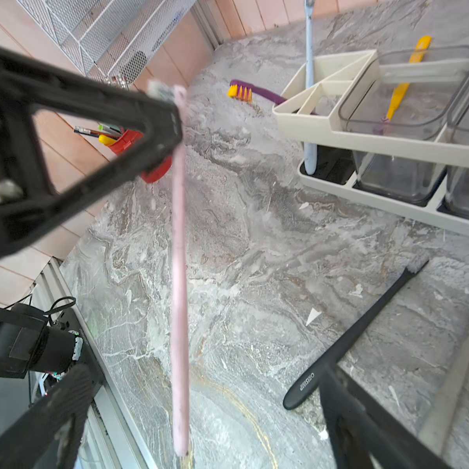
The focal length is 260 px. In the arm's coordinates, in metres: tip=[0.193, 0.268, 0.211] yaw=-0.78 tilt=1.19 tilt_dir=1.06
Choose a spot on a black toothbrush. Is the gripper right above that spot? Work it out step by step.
Black toothbrush: at (304, 386)
Going straight down, the gripper lands at: (333, 418)
Error right in the picture ≈ -0.019 m
Error up in the picture ≈ 0.023 m
Picture right, in the arm's axes = (cos(yaw), sin(yaw)) = (cos(-0.78), sin(-0.78)) = (0.711, -0.703)
Picture up, in the arm's axes = (-sin(yaw), cos(yaw)) = (0.703, 0.711)
Move = error right × picture right + error up × picture up = -0.019 × (0.711, -0.703) + 0.023 × (0.703, 0.711) = (0.003, 0.030) m
Target = tip + move = (0.193, 0.268) + (0.003, 0.030) = (0.196, 0.298) m
Length of the move = √(0.003² + 0.030²) = 0.030 m
Lined up (within 0.02 m)? 0.030 ≥ 0.02, so no
